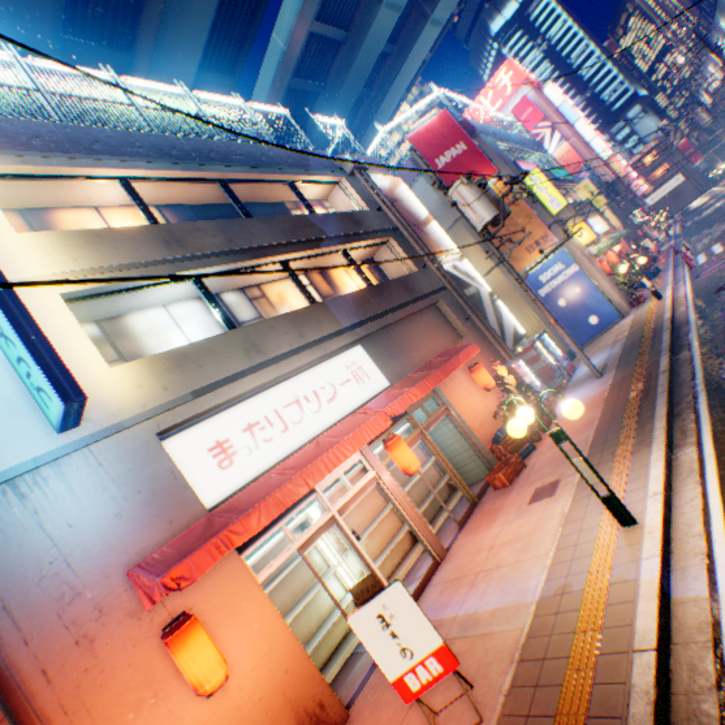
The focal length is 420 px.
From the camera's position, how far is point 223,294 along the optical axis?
10844mm

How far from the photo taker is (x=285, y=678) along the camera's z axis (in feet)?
19.7

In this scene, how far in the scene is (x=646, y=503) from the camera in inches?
237

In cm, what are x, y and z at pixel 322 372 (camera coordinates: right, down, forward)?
(-99, 27, 1019)

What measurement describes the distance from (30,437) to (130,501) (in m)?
1.62

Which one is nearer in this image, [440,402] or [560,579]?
[560,579]

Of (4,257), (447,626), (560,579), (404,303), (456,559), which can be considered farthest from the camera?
(404,303)

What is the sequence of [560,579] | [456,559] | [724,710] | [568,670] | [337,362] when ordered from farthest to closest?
[337,362], [456,559], [560,579], [568,670], [724,710]

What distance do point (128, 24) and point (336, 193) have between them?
48.9 feet

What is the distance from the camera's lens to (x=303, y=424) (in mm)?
9012

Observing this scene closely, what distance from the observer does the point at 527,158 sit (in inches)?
1174

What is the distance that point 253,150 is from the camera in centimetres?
1354

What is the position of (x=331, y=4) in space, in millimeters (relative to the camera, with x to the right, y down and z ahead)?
(-1885, -21592, 26017)

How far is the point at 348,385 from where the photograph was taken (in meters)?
10.5

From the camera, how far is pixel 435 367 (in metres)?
11.8

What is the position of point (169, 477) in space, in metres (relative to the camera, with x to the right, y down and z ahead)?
(-3.09, 1.85, 6.63)

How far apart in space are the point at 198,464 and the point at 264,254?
596 centimetres

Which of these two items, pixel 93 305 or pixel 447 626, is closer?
pixel 447 626

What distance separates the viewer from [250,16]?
2487 cm

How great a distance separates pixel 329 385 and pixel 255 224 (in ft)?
16.4

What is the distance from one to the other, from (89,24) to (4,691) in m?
26.2

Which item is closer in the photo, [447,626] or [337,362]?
[447,626]

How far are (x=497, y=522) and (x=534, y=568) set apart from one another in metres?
2.45
